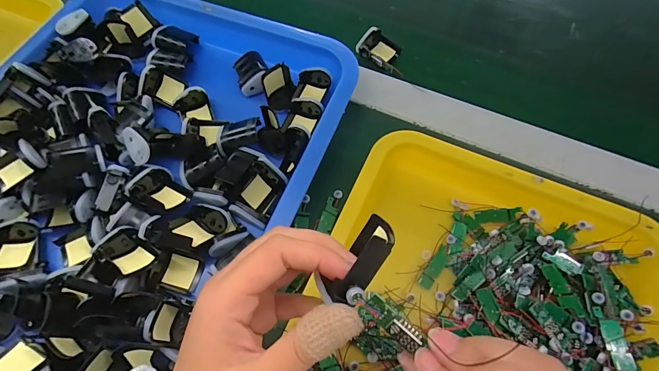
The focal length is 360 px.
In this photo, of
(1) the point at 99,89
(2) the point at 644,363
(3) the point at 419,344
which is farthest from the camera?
(1) the point at 99,89

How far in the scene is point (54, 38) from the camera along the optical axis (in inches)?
14.86

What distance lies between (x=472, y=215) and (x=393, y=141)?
0.100 meters

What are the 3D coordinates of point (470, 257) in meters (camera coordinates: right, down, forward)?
(0.121, 0.062, 0.307)

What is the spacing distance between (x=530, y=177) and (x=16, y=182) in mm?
450

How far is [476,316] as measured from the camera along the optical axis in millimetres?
278

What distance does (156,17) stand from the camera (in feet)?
1.366

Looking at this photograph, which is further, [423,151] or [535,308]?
[423,151]

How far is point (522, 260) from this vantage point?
299 mm

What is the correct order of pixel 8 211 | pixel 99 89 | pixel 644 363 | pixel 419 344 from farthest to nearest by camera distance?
pixel 99 89 → pixel 8 211 → pixel 644 363 → pixel 419 344

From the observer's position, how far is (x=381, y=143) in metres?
0.330

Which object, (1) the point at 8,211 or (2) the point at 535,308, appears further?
(1) the point at 8,211

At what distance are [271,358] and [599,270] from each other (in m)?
0.282

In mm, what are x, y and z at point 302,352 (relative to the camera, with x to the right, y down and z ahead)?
(-11, 69, 148)

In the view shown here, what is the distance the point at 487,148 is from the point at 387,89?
0.121 meters

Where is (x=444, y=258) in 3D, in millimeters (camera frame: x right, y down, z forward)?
(100, 63, 309)

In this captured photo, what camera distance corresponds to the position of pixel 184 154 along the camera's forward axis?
0.346 meters

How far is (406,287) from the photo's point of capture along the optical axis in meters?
0.301

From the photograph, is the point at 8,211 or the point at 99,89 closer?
the point at 8,211

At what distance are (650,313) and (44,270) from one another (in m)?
0.480

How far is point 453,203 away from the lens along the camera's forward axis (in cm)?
33.3

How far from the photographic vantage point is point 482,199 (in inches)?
13.08

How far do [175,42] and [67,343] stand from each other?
305mm
